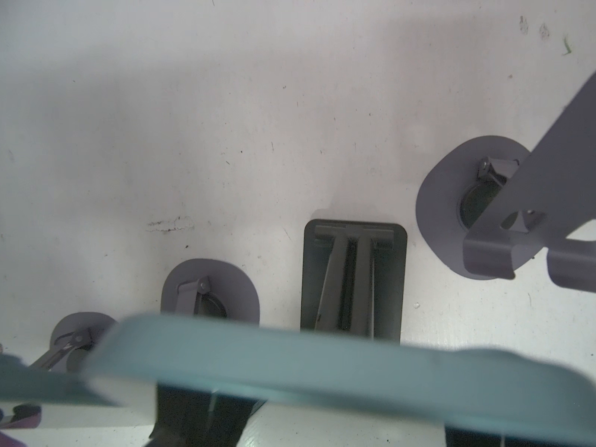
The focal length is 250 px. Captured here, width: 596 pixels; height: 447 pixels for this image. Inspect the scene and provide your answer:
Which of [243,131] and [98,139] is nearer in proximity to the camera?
[243,131]

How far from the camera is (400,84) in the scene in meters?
0.164

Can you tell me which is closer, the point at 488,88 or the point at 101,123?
the point at 488,88

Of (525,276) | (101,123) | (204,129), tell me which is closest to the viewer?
(525,276)

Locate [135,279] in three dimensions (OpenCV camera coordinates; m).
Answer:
(-0.128, 0.043, 0.215)

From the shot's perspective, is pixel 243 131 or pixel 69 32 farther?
pixel 69 32

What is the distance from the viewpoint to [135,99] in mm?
213

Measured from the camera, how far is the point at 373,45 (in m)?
0.168

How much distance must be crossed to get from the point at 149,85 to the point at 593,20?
298mm

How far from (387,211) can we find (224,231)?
0.120 meters

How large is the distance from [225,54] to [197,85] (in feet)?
0.097

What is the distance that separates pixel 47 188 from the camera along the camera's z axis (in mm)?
234

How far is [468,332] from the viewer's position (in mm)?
153

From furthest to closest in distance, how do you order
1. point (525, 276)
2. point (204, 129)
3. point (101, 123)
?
point (101, 123) → point (204, 129) → point (525, 276)

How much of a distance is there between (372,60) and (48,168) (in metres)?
0.268

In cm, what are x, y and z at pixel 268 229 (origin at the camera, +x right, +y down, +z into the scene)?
(-2.0, 0.5, 18.7)

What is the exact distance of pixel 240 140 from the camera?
19.2cm

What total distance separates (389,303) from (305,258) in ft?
0.206

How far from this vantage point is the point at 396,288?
0.518 feet

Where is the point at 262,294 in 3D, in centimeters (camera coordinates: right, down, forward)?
(-2.5, 5.1, 18.9)

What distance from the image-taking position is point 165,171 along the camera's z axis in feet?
0.680

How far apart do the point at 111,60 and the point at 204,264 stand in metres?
0.165

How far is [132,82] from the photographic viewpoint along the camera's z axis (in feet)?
0.701
